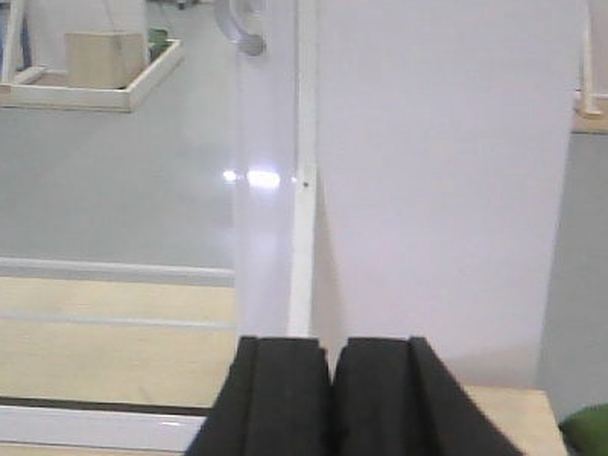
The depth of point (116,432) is 1.6 m.
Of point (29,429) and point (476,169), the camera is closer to point (476,169).
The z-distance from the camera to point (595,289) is 2.1 m.
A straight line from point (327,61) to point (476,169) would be 0.3 m long.
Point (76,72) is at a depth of 1.2 m.
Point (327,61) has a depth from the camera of 1.2 m.
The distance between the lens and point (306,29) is 1.1 m.
